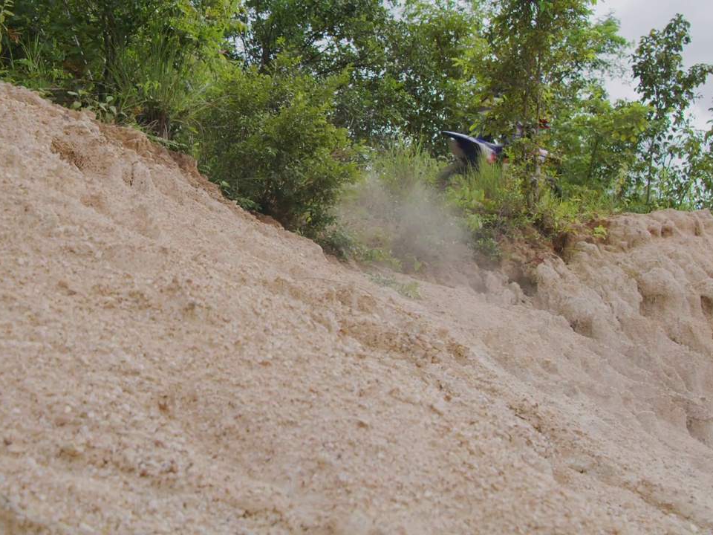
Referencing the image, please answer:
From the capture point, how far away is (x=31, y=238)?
3076mm

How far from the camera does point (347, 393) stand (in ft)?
9.39

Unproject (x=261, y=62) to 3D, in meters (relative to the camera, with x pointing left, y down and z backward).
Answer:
(1.25, -2.69, -9.73)

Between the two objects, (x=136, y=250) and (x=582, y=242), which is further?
(x=582, y=242)

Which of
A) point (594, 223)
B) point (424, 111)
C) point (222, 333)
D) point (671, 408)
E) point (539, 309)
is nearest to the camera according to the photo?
point (222, 333)

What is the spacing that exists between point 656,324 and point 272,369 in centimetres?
385

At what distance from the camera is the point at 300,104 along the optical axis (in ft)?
17.3

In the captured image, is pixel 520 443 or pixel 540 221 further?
pixel 540 221

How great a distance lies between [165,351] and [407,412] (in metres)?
0.95

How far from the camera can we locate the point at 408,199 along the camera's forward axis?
642 centimetres

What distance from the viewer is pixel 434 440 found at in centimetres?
274

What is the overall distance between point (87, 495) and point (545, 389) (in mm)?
2584

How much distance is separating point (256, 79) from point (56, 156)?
2.06m

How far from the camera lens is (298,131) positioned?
5.22 m

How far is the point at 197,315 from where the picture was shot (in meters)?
3.00

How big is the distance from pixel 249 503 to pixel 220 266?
155cm

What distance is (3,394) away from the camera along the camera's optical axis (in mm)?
2284

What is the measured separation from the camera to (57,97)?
489 centimetres

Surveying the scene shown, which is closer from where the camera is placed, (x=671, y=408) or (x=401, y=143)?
(x=671, y=408)

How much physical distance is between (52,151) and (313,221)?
204 centimetres

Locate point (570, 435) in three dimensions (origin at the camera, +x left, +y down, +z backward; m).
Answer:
(-0.96, 0.76, -3.26)

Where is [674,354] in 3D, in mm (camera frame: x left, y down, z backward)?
(-2356, 642, -5322)

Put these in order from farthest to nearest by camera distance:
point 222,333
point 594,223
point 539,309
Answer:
point 594,223
point 539,309
point 222,333
